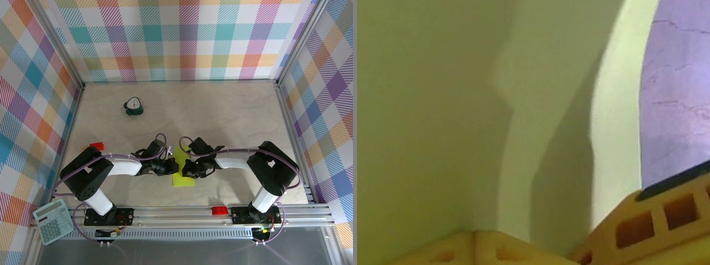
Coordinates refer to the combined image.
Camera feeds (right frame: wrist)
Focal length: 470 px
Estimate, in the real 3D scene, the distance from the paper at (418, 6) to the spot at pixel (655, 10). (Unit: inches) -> 3.1in
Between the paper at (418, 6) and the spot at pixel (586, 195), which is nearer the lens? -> the paper at (418, 6)
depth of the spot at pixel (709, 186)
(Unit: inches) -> 4.6in
